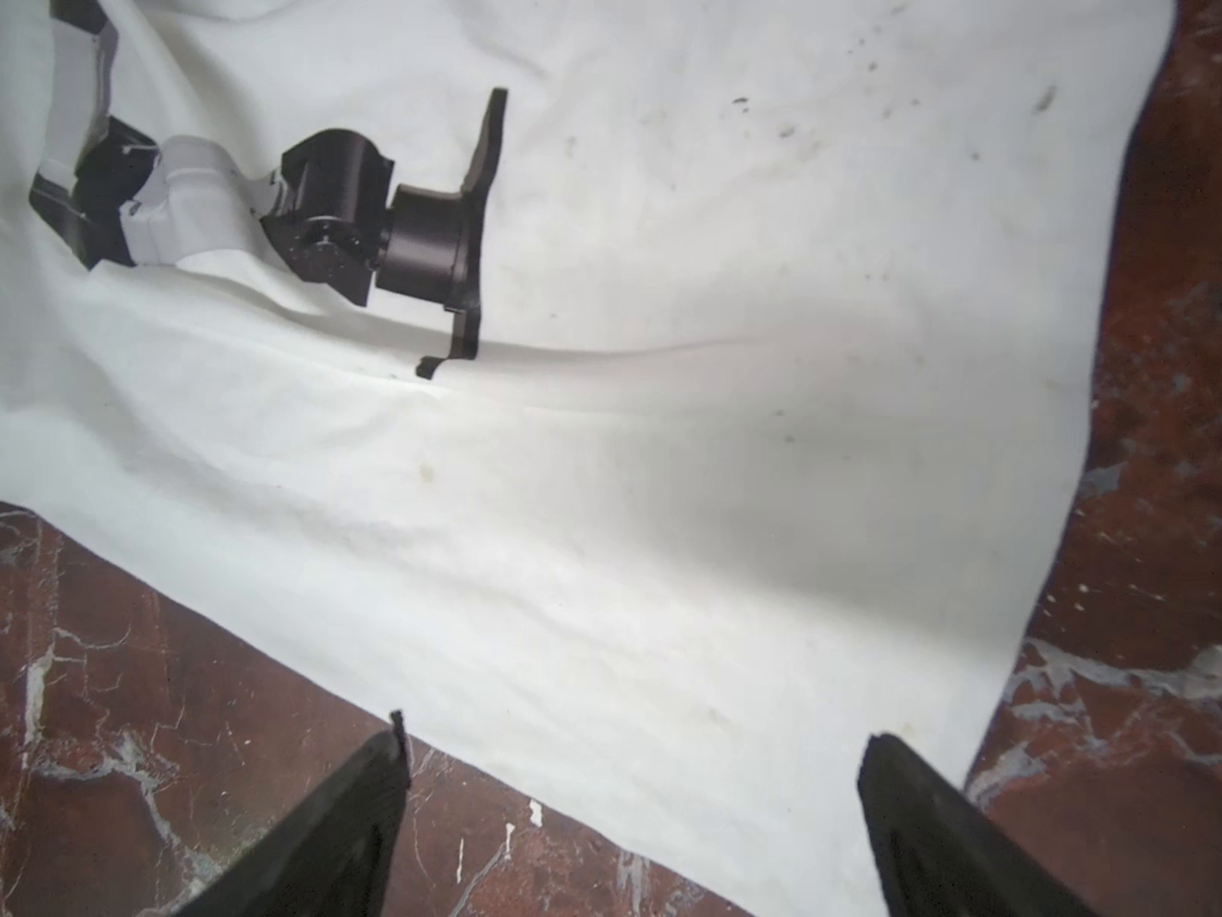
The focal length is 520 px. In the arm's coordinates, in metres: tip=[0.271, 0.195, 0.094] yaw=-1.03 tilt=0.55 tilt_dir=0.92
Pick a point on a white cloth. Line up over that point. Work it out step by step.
White cloth: at (674, 552)
Where the gripper would land: (676, 630)
Offset right in the picture ≈ 0.000 m
Offset up in the picture ≈ 0.025 m
Picture right, in the arm's axes = (cos(yaw), sin(yaw)) = (cos(-1.03), sin(-1.03)) = (0.515, -0.857)
Picture up, in the arm's axes = (-sin(yaw), cos(yaw)) = (0.857, 0.515)
Move = offset right × picture right + offset up × picture up = 0.000 × (0.515, -0.857) + 0.025 × (0.857, 0.515) = (0.021, 0.013) m
Target = tip + move = (0.271, 0.195) + (0.021, 0.013) = (0.292, 0.208) m
Length of the move = √(0.021² + 0.013²) = 0.025 m
Lined up to begin with (within 0.02 m)? 0.025 ≥ 0.02, so no
